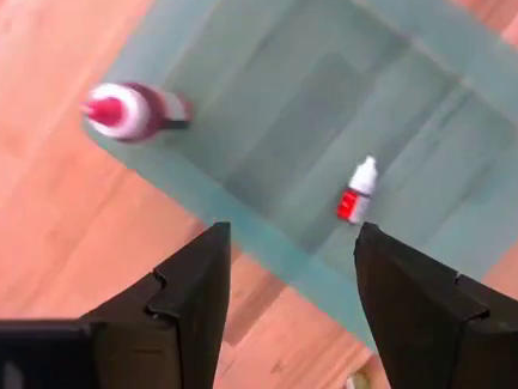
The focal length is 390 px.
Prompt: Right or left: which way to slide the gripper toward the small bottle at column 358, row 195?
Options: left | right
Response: right

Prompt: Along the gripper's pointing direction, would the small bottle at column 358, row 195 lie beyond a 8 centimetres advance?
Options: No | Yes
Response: Yes

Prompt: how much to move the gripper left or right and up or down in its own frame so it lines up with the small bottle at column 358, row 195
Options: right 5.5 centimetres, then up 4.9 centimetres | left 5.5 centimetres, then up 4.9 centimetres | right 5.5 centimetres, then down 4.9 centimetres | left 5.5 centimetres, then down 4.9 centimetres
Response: right 5.5 centimetres, then down 4.9 centimetres

